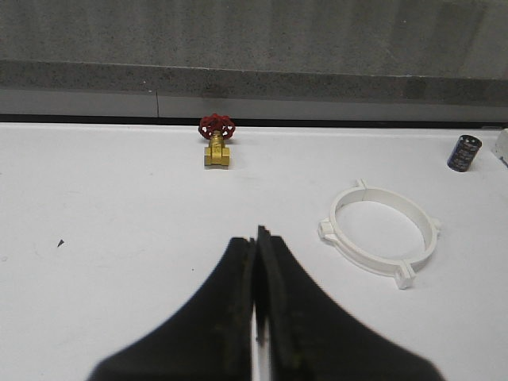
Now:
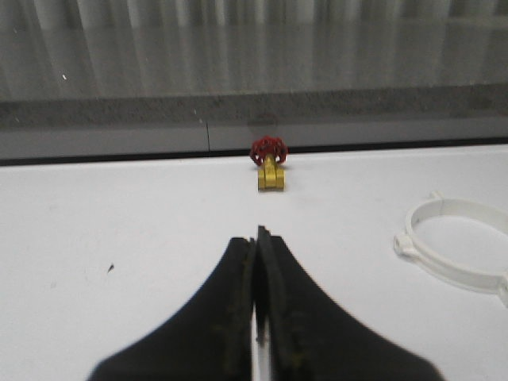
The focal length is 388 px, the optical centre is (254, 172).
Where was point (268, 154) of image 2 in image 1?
[216, 131]
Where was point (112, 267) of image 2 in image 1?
[61, 241]
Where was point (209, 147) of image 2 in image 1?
[157, 114]
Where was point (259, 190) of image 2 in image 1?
[205, 166]
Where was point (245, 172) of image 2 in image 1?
[192, 144]
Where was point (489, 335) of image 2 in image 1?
[380, 314]
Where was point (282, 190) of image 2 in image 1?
[227, 167]
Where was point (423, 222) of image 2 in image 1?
[346, 207]
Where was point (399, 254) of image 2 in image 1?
[321, 237]
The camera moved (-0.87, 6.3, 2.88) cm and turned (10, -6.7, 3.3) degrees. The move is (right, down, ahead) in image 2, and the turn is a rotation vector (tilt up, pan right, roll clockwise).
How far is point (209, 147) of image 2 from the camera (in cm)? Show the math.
Same point in image 1: (157, 114)
Lens distortion: small
Without the rotation = (157, 114) rotated by (-10, 6.7, -3.3) degrees = (204, 187)
Parallax in y = 187 - 147 = 40 px
Pixels from centre = 187 - 172 = 15 px
Depth = (focal length × move down - pixels from centre × move ahead) / parallax = (388 × 6.3 - 15 × 2.88) / 40 = (2444.4 - 43.2) / 40 = 2401.2 / 40 = 60.0 cm
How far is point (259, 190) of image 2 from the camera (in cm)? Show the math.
Same point in image 1: (205, 166)
Lens distortion: small
Without the rotation = (205, 166) rotated by (-10, 6.7, -3.3) degrees = (252, 236)
Parallax in y = 236 - 190 = 46 px
Pixels from centre = 236 - 172 = 64 px
Depth = (focal length × move down - pixels from centre × move ahead) / parallax = (388 × 6.3 - 64 × 2.88) / 46 = (2444.4 - 184.32) / 46 = 2260.08 / 46 = 49.1 cm
